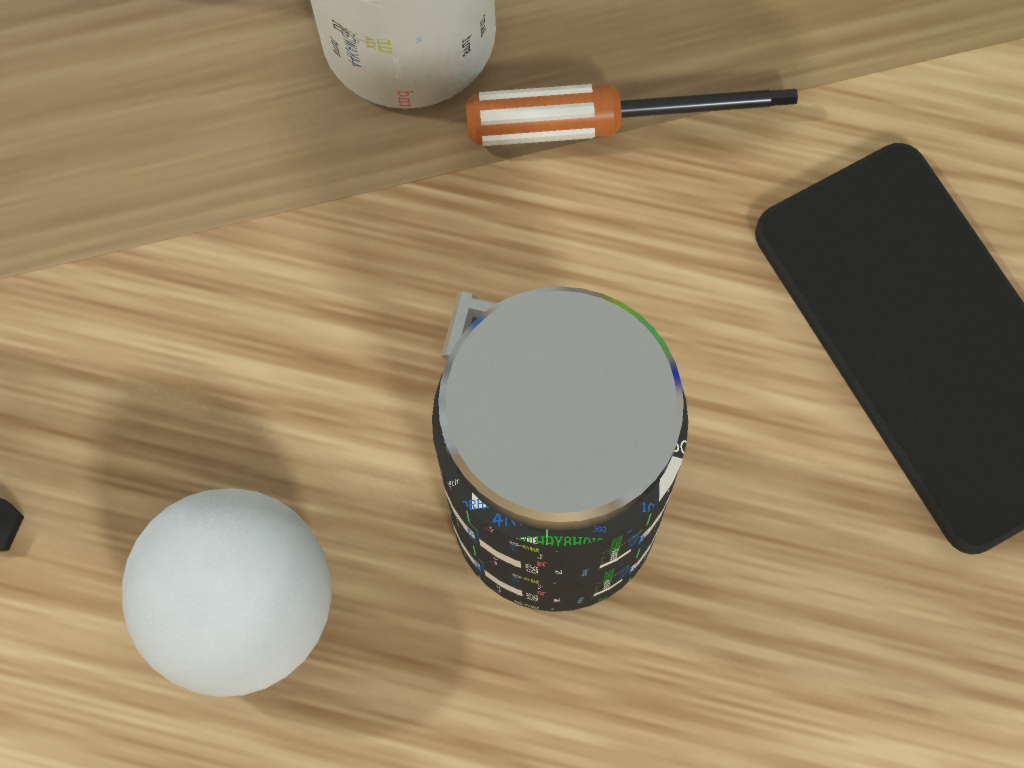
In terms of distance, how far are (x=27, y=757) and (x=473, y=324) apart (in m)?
0.233

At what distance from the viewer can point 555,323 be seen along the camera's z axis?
1.448ft

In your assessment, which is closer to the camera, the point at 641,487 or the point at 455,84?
the point at 641,487

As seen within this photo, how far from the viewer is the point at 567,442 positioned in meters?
0.432

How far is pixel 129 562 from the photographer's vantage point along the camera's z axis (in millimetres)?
518

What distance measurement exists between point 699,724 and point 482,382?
17.5 centimetres

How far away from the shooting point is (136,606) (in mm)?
508

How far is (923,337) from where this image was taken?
57.8cm

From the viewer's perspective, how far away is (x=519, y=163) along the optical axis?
1.997ft

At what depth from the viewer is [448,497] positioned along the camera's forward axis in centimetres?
48.5

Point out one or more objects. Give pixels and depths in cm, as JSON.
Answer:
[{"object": "jar", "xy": [558, 445], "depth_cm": 43.2}, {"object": "ball", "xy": [226, 592], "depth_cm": 49.8}]

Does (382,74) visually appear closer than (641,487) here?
No

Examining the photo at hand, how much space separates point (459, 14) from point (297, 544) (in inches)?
7.43

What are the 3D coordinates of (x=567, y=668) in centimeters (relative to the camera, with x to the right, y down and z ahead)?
(1.9, 9.6, 55.5)

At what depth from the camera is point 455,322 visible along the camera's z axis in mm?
584

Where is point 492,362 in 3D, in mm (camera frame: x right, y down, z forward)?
(-5, -6, 439)

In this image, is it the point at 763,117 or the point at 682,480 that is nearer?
the point at 682,480

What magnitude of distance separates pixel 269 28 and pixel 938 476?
0.979 ft
